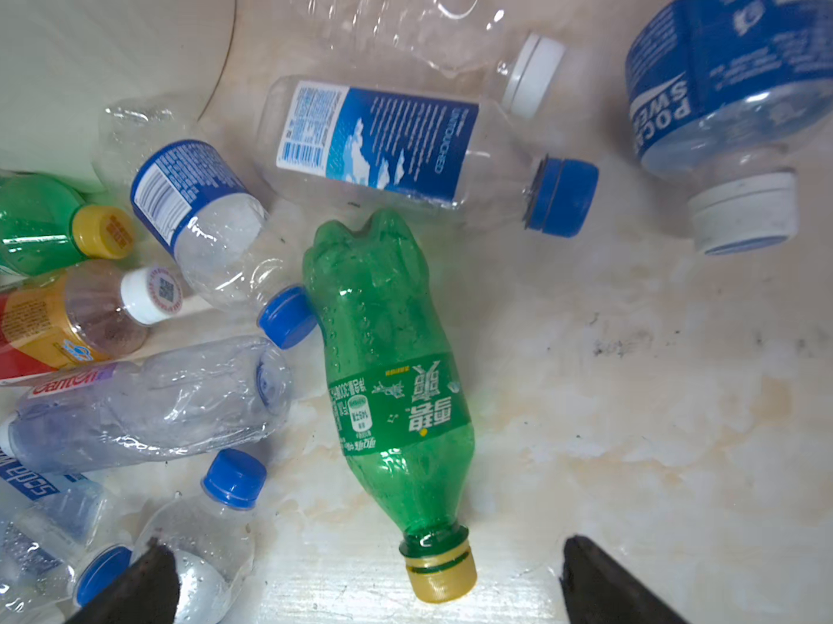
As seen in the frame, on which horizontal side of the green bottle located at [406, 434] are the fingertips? Left.
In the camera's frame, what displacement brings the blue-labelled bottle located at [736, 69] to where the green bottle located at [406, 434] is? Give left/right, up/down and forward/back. Left by 11.3 centimeters, down by 12.4 centimeters, forward by 2.4 centimeters.
